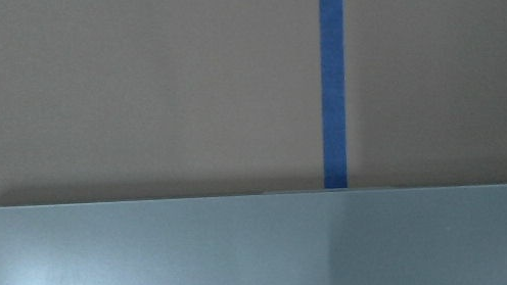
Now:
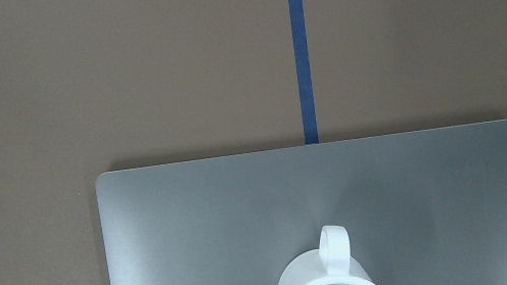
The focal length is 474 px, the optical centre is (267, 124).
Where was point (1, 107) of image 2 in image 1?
out of view
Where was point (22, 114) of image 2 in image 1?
out of view
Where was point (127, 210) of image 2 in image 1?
[12, 276]
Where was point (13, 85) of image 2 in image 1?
out of view
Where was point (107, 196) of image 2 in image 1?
out of view
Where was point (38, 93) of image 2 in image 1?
out of view
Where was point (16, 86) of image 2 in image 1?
out of view
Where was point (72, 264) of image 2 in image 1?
out of view
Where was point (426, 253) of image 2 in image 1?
out of view
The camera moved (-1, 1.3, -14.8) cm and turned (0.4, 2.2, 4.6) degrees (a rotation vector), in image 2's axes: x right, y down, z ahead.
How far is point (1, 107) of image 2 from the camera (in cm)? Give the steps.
In image 1: out of view, so can't triangulate
Estimated depth ≈ 34.8 cm
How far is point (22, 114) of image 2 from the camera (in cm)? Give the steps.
In image 1: out of view, so can't triangulate
Estimated depth ≈ 34.9 cm
